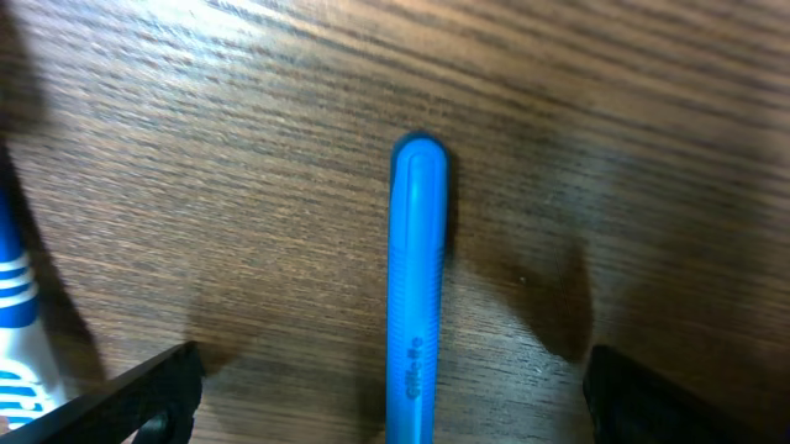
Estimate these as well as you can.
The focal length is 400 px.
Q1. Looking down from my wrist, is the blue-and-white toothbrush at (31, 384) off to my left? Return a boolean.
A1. True

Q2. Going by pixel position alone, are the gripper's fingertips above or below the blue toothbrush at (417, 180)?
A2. Below.

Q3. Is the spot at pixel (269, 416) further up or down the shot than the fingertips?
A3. Down.

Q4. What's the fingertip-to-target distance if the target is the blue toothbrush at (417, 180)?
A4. 4.9 cm.

